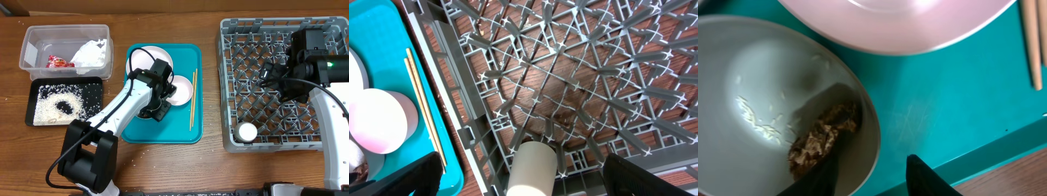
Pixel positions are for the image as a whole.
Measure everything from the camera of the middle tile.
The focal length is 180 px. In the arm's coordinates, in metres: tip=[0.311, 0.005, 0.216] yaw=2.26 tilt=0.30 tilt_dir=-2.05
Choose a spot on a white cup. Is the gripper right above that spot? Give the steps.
White cup: pixel (532, 169)
Where the gripper would land: (534, 107)
Error right in the image ≈ -0.003 m
Error up in the image ≈ -0.088 m
Image right, in the arm's axes = (cos(yaw), sin(yaw)) = (cos(2.26), sin(2.26)) = (-0.636, 0.772)
Image up, in the arm's axes = (-sin(yaw), cos(yaw)) = (-0.772, -0.636)
Move = error right × image right + error up × image up = -0.003 × (-0.636, 0.772) + (-0.088) × (-0.772, -0.636) = (0.070, 0.054) m
Target = tip + move = (0.311, 0.005) + (0.070, 0.054) = (0.381, 0.059) m
Distance to move = √(0.070² + 0.054²) = 0.088 m
Lined up (within 0.02 m)? 0.088 ≥ 0.02, so no
